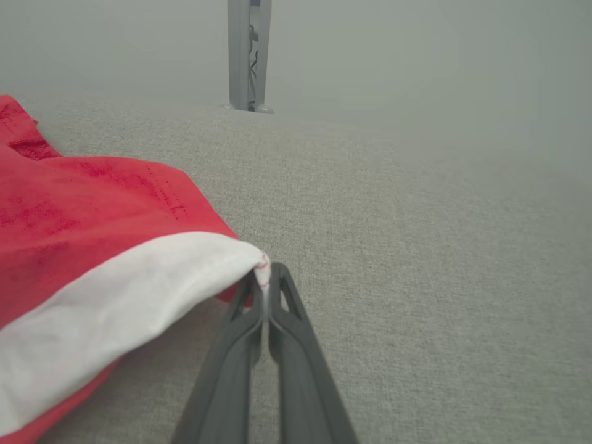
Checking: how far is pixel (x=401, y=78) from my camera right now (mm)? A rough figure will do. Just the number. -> 571
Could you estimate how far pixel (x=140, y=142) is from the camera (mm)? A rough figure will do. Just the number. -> 229
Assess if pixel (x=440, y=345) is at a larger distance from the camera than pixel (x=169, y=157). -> no
